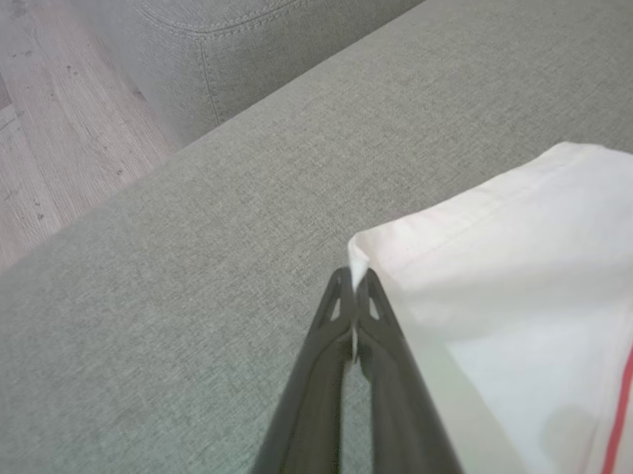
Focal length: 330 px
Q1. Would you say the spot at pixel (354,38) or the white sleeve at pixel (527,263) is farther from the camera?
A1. spot at pixel (354,38)

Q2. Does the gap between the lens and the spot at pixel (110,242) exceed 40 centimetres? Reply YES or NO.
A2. NO

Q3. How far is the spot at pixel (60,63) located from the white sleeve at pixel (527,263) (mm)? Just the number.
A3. 1039

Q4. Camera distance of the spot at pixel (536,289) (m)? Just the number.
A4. 0.117

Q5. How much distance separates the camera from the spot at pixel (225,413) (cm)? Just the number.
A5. 12.6

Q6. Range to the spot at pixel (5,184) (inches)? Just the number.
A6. 27.0

